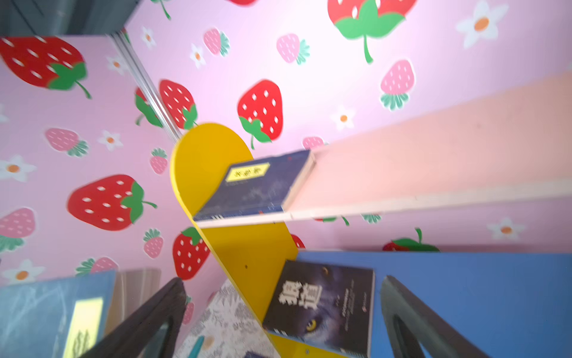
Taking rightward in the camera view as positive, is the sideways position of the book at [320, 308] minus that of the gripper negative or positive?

Positive.

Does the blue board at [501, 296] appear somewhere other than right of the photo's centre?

No.

